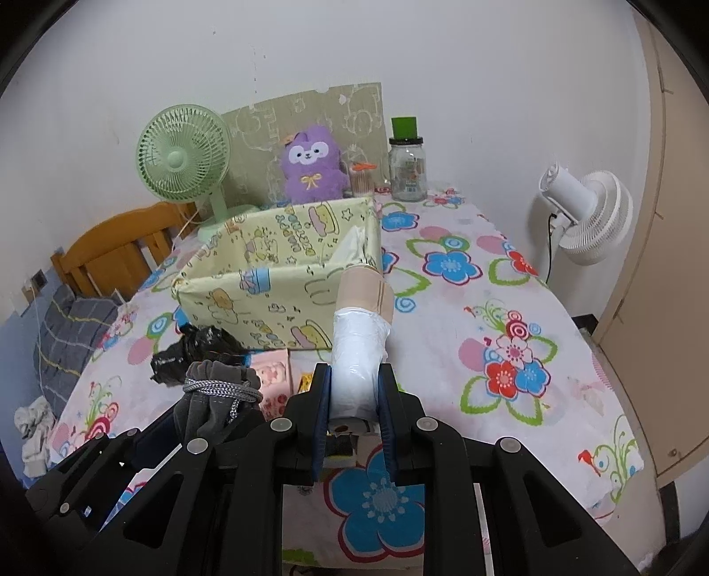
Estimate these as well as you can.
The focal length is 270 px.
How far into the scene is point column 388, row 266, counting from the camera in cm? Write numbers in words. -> thirty-seven centimetres
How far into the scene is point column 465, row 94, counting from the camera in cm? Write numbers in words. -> fifty centimetres
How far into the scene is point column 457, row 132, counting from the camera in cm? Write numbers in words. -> fifty-seven centimetres
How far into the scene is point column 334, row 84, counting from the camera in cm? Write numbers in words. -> fifty centimetres
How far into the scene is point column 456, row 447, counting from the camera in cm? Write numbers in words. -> seven centimetres
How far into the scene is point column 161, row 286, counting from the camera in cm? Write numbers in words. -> forty-four centimetres
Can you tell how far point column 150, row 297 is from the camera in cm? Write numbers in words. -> forty-one centimetres
